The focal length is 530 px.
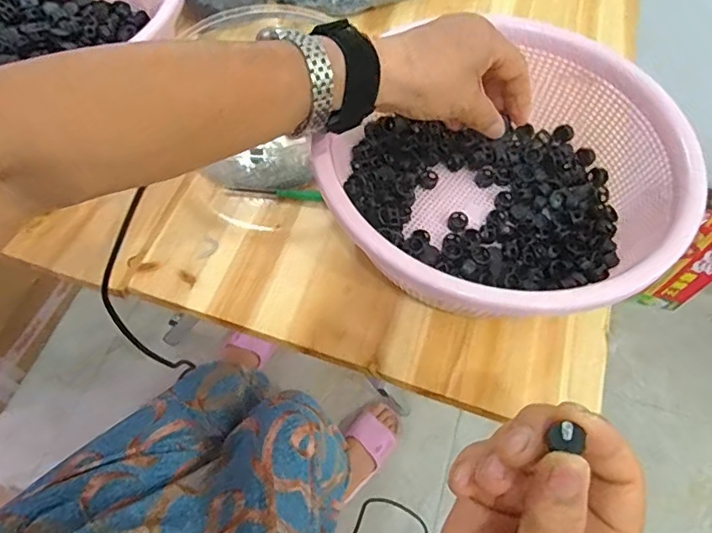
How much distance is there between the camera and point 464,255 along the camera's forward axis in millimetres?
434

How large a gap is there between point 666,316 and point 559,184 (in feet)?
3.35

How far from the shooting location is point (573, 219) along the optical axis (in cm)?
45.4

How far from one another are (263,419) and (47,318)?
804 millimetres

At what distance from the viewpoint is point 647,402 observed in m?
1.21

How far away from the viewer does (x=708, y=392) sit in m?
1.23

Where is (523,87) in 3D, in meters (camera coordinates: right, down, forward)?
(0.118, -0.126, 0.379)

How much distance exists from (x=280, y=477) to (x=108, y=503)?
0.590ft

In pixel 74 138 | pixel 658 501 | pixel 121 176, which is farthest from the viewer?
pixel 658 501

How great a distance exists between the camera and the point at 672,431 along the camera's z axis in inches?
46.69

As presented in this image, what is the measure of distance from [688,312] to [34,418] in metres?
1.55

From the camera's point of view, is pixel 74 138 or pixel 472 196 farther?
pixel 472 196

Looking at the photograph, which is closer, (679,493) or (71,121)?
(71,121)

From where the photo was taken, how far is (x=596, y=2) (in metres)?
0.67

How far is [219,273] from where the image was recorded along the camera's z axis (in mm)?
443

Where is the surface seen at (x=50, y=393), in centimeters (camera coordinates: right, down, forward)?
(-69.7, 28.9, 118.2)

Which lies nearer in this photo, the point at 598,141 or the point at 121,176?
the point at 121,176

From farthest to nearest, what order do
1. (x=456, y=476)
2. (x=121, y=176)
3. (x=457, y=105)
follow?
1. (x=457, y=105)
2. (x=121, y=176)
3. (x=456, y=476)

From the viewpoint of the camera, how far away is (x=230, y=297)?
0.43 metres

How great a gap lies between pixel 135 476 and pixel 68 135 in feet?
1.45

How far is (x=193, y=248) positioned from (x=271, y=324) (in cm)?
10.1

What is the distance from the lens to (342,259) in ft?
1.50

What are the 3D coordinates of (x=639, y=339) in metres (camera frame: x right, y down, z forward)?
(0.674, 0.174, 1.274)
